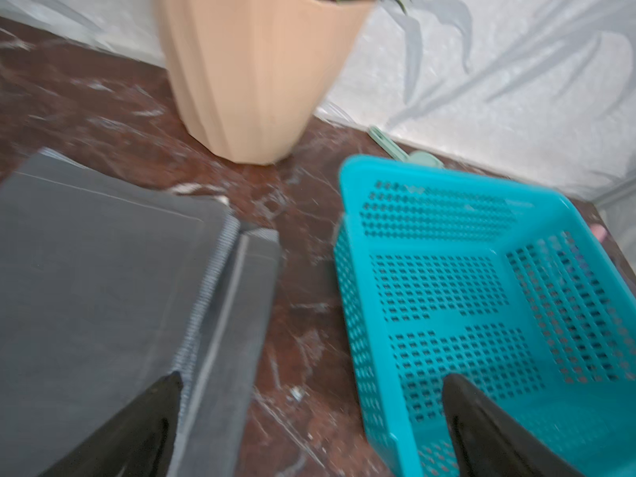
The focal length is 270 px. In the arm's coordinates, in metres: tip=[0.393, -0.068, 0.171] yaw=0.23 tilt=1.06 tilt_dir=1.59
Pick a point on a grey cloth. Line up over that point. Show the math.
Grey cloth: pixel (65, 284)
Going straight down, the gripper lands at: (246, 402)
Gap right in the picture ≈ -0.146 m
Gap up in the picture ≈ 0.071 m
Picture right, in the arm's axes = (cos(yaw), sin(yaw)) = (cos(0.23), sin(0.23)) = (0.974, 0.228)
Picture up, in the arm's axes = (-sin(yaw), cos(yaw)) = (-0.228, 0.974)
Move = gap right × picture right + gap up × picture up = -0.146 × (0.974, 0.228) + 0.071 × (-0.228, 0.974) = (-0.158, 0.036) m
New position = tip + move = (0.393, -0.068) + (-0.158, 0.036) = (0.235, -0.032) m
Distance to move = √((-0.158)² + 0.036²) = 0.162 m
Lined up already (within 0.02 m)? 0.162 ≥ 0.02, so no
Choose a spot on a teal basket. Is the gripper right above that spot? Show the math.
Teal basket: pixel (484, 289)
Going straight down, the gripper lands at: (246, 402)
Gap right in the picture ≈ 0.317 m
Gap up in the picture ≈ 0.130 m
Picture right, in the arm's axes = (cos(yaw), sin(yaw)) = (cos(0.23), sin(0.23)) = (0.974, 0.228)
Picture up, in the arm's axes = (-sin(yaw), cos(yaw)) = (-0.228, 0.974)
Move = gap right × picture right + gap up × picture up = 0.317 × (0.974, 0.228) + 0.130 × (-0.228, 0.974) = (0.279, 0.199) m
New position = tip + move = (0.393, -0.068) + (0.279, 0.199) = (0.672, 0.131) m
Distance to move = √(0.279² + 0.199²) = 0.343 m
Lined up (within 0.02 m)? 0.343 ≥ 0.02, so no
